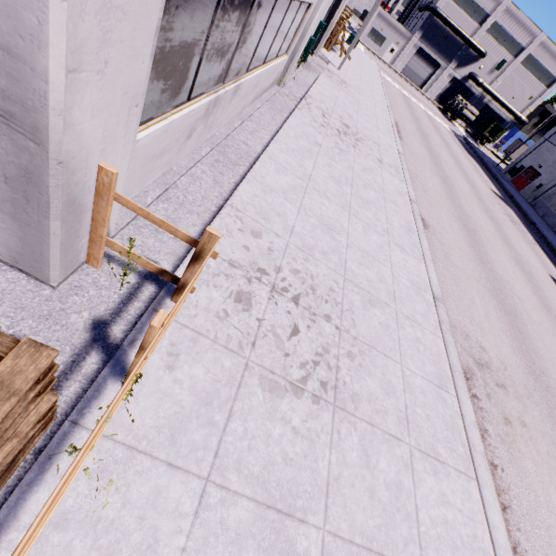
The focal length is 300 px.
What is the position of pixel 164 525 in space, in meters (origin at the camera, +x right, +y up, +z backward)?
(-0.87, -1.90, -2.25)

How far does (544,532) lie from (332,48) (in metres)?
30.8

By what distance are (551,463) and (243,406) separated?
6.80m

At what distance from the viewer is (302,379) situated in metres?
3.72

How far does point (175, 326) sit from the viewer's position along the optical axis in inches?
128

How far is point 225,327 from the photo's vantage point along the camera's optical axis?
11.8 ft

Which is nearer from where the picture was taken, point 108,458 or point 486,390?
point 108,458

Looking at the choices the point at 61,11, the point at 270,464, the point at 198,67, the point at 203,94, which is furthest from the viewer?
the point at 203,94

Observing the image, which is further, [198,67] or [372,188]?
[372,188]

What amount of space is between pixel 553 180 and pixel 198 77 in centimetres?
4033

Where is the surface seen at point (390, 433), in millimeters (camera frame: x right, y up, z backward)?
(1473, -2045, -3933)

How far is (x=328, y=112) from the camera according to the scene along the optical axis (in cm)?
1217

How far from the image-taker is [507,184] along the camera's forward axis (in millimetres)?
32552

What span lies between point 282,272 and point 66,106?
3372 millimetres

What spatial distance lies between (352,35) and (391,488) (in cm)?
4346

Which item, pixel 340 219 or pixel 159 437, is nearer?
pixel 159 437

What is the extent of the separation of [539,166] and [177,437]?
45.3m

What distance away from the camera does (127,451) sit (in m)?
2.40

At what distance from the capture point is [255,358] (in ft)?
11.6

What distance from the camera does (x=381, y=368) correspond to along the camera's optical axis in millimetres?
4600

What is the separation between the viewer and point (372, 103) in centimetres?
1914

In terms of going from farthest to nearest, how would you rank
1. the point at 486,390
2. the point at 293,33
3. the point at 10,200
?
the point at 293,33, the point at 486,390, the point at 10,200

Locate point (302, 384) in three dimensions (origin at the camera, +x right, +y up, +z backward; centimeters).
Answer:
(30, -132, -367)
